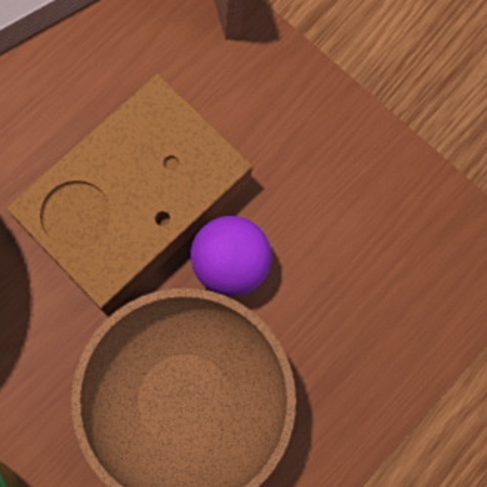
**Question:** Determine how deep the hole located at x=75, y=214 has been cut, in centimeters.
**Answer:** 0.4 cm.

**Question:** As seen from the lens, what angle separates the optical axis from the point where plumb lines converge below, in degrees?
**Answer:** 14°.

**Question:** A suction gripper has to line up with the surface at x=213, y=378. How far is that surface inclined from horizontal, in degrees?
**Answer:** 1°.

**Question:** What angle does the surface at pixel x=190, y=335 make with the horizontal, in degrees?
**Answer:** 39°.

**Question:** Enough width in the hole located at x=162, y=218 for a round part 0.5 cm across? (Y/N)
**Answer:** Y.

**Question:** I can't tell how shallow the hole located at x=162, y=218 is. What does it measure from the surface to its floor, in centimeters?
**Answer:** 1.0 cm.

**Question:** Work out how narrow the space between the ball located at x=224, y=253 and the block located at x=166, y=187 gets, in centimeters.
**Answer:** 0.5 cm.

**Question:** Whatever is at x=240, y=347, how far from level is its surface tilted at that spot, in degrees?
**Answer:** 47°.

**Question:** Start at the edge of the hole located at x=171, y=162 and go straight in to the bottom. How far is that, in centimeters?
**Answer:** 0.4 cm.

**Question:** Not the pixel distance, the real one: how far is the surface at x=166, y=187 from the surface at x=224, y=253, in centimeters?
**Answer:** 5.1 cm.

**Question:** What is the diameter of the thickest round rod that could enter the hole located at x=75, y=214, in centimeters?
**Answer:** 3.7 cm.

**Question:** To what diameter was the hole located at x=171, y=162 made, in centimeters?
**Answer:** 0.8 cm.

